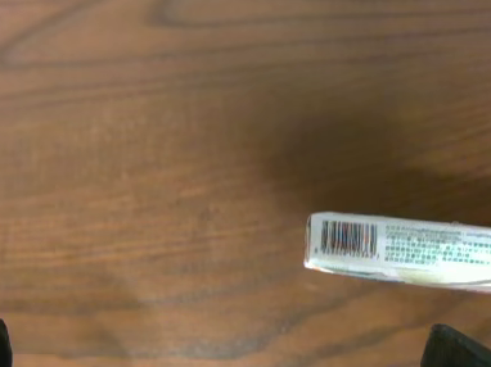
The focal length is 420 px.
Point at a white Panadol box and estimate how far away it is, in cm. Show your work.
Location: (453, 256)
Edges: (446, 286), (452, 224)
Size in the image = √((452 - 446)² + (286 - 224)²) = 62 px
Real size ≈ 2.9 cm
Depth = focal length × real size / size in the image = 420 × 2.9 / 62 = 19.6 cm
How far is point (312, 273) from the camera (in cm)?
24.8
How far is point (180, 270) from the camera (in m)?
0.26
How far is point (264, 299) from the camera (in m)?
0.25
